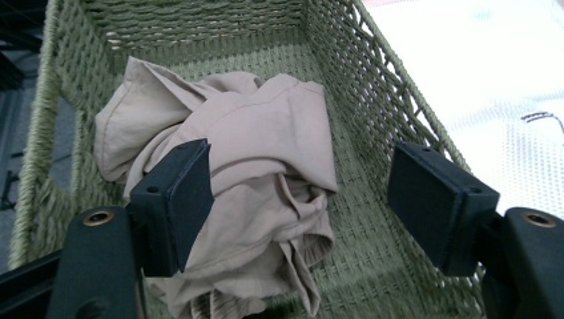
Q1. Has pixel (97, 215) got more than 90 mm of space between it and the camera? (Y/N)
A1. N

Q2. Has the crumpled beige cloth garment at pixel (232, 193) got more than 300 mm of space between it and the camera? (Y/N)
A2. N

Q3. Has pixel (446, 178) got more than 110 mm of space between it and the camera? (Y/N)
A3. N

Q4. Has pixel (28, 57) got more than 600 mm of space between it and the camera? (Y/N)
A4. Y

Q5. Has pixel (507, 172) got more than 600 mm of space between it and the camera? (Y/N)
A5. N

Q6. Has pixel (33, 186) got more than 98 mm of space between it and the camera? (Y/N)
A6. Y

